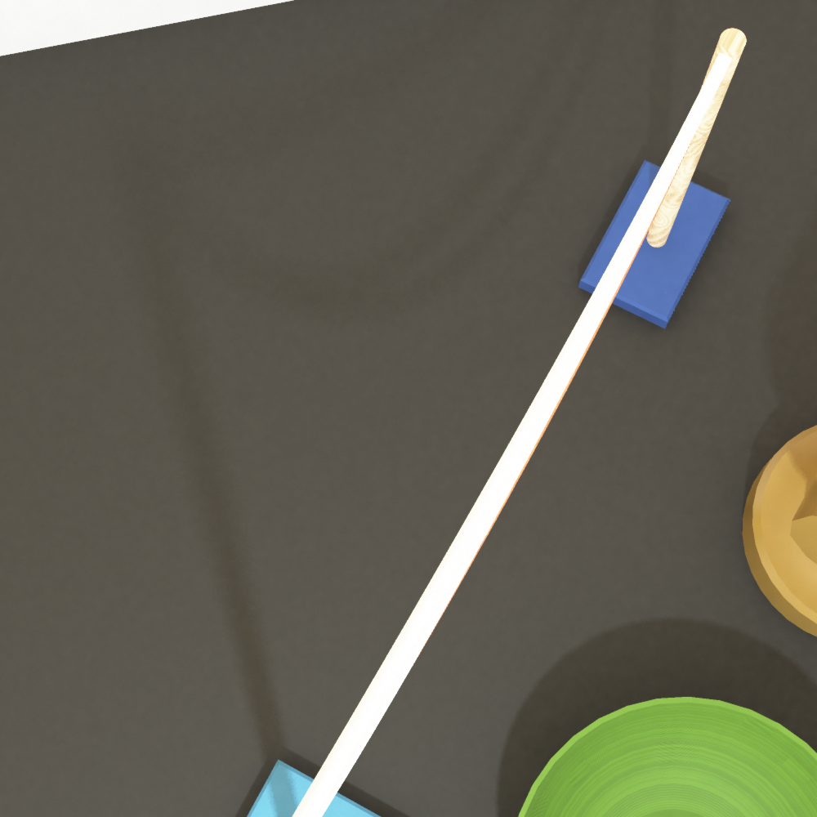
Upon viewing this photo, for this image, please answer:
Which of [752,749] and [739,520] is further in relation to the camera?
[739,520]

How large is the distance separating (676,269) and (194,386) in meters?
0.315

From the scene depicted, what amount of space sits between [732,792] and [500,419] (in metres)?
0.259

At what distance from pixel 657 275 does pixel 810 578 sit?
0.212 m

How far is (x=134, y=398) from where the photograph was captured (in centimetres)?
87.9

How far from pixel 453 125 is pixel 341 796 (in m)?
0.441

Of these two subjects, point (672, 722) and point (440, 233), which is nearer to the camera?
point (672, 722)

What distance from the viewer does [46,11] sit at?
3.020 ft

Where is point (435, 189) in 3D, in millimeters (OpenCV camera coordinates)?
(18, -144, 922)

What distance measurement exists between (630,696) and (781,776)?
0.095 metres

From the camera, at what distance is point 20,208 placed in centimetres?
92.0

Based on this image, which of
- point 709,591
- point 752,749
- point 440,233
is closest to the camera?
point 752,749

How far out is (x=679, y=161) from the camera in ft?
2.232

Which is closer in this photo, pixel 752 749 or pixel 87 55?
pixel 752 749

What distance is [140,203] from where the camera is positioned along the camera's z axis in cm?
92.0

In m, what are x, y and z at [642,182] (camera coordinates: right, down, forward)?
(0.152, -0.147, 0.906)

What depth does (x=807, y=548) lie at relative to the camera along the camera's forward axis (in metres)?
0.737

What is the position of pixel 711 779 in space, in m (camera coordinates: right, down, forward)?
(0.173, 0.212, 0.795)

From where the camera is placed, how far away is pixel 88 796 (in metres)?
0.805

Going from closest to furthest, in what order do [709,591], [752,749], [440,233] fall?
[752,749] → [709,591] → [440,233]

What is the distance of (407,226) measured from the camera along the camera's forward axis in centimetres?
91.4

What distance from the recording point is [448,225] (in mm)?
914

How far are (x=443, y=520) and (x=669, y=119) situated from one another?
0.315m
